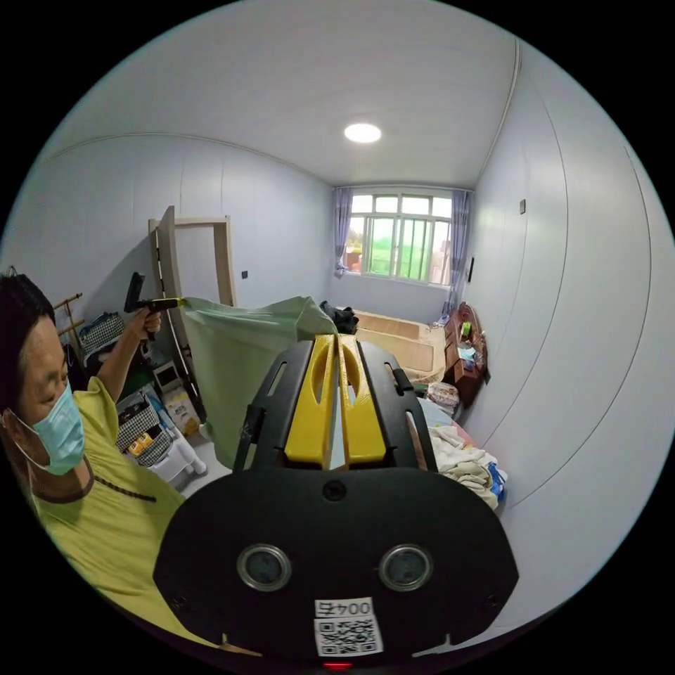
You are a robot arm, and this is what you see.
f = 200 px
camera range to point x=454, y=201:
112.5 in.
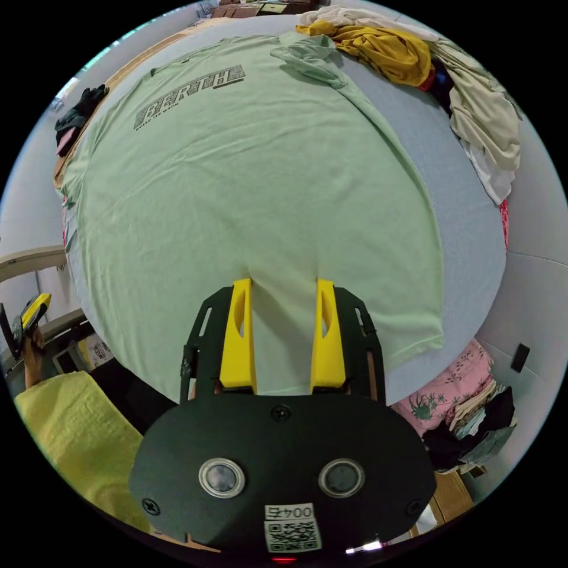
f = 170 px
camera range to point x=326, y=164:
7.7 in.
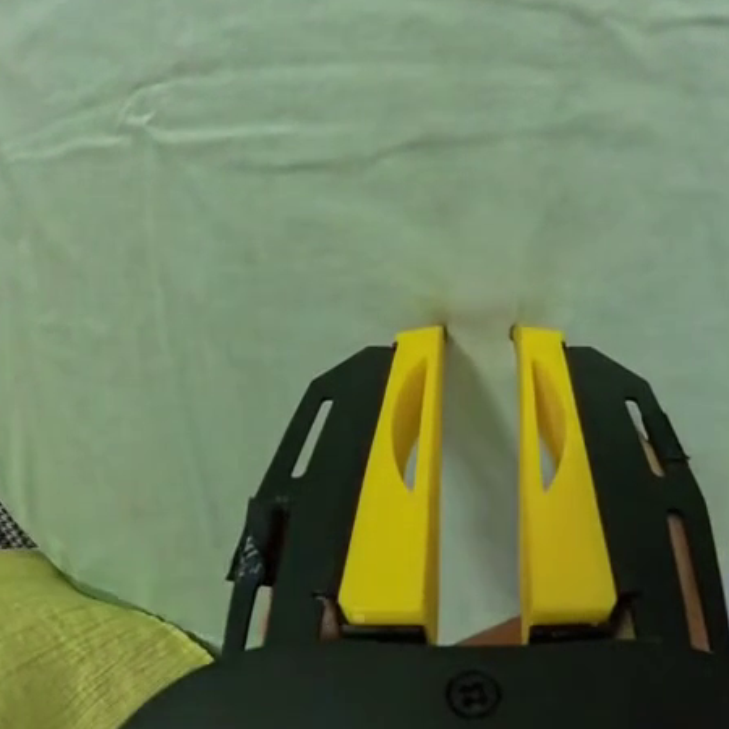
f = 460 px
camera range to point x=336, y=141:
8.2 in.
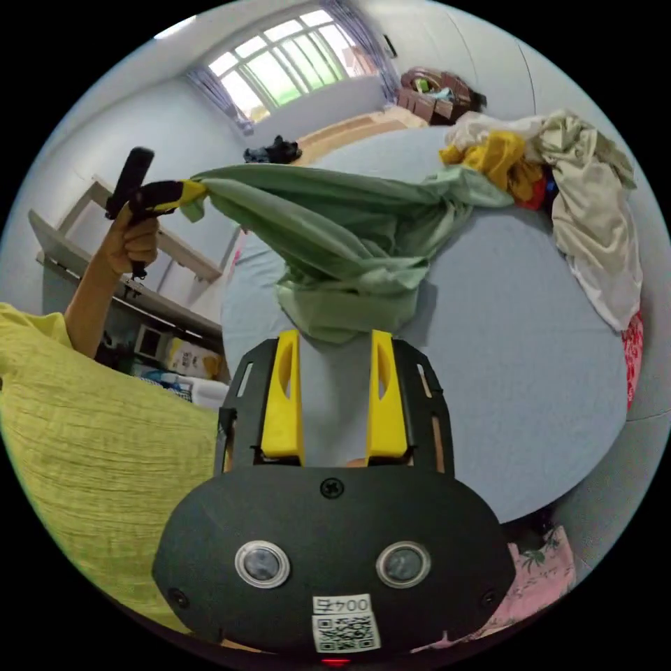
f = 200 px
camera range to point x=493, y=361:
11.5 in.
